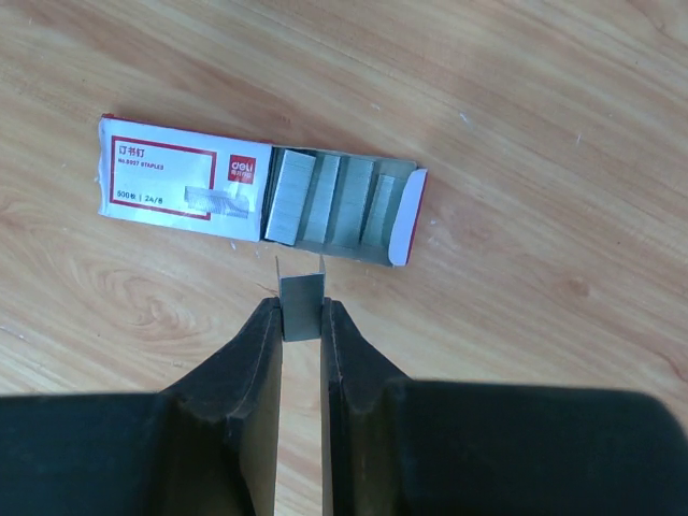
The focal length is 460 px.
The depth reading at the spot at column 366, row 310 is 7.8 inches.
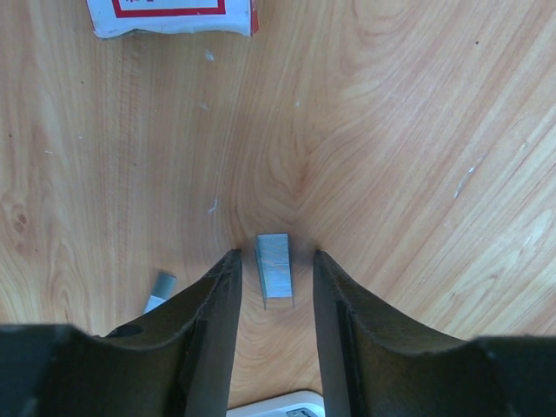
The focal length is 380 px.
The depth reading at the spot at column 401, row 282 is 6.2 inches.
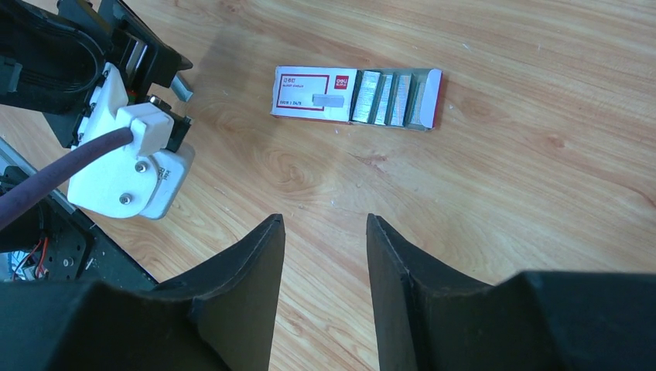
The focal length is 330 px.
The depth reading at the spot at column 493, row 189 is 8.1 inches.
